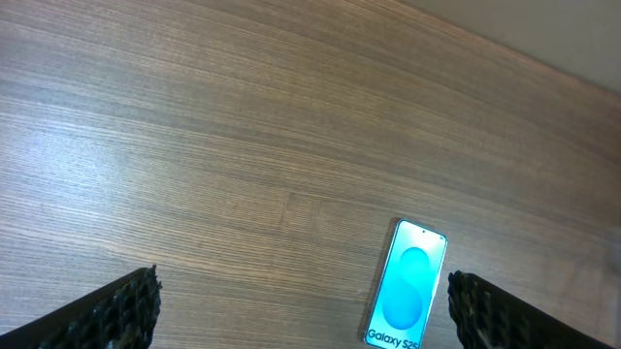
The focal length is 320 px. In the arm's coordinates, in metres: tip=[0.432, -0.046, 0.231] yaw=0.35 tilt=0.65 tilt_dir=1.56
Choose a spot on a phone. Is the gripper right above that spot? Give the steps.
Phone: pixel (408, 287)
Where the gripper would land: (248, 240)
Offset right in the image ~ 0.182 m
Offset up in the image ~ -0.055 m
Image right, in the arm's axes = (cos(yaw), sin(yaw)) = (cos(0.35), sin(0.35)) = (0.939, 0.343)
Image up, in the arm's axes = (-sin(yaw), cos(yaw)) = (-0.343, 0.939)
Move = offset right * image right + offset up * image up = 0.182 * (0.939, 0.343) + (-0.055) * (-0.343, 0.939) = (0.190, 0.011) m
New position = tip + move = (0.432, -0.046) + (0.190, 0.011) = (0.622, -0.035) m
Distance to move = sqrt(0.190**2 + 0.011**2) = 0.190 m
Lined up (within 0.02 m)? 0.190 >= 0.02, so no
